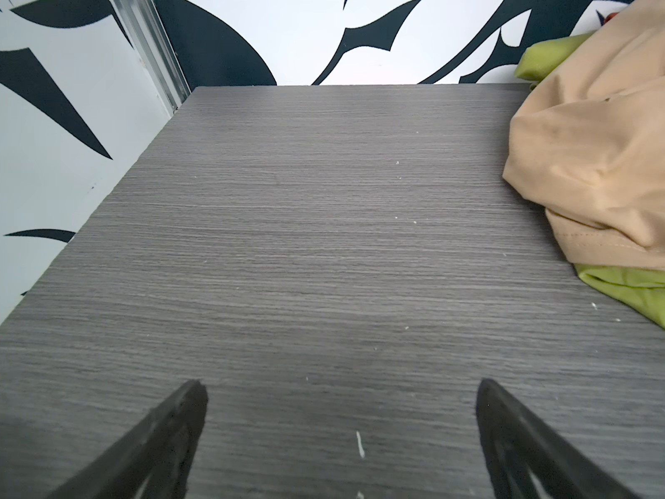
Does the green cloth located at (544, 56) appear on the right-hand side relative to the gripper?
Yes.
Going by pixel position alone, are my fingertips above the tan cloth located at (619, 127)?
No.
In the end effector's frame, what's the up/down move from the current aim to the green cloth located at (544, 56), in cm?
Up by 11.8 cm.
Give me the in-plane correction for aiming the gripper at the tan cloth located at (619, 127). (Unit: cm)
Right by 19.1 cm, up by 6.8 cm.
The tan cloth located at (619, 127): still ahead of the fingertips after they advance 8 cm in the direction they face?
Yes.
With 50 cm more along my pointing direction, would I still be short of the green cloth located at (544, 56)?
No.
